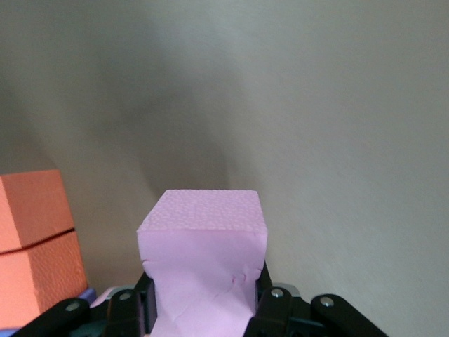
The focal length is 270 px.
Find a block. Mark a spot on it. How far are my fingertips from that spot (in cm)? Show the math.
Where the fingertips would meet: pixel (208, 268), depth: about 16.4 cm
Block: pixel (201, 238), depth: about 12.1 cm
Forward = object depth - fingertip depth = 12.1 - 16.4 = -4.3 cm
Right of the fingertips: about 0.0 cm
Down from the fingertips: about -2.9 cm
Total distance = sqrt(forward^2 + right^2 + down^2) = sqrt((-4.3)^2 + 0.0^2 + (-2.9)^2) = 5.2 cm
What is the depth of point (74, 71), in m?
0.263
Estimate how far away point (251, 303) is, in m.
0.130
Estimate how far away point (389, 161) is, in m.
0.235
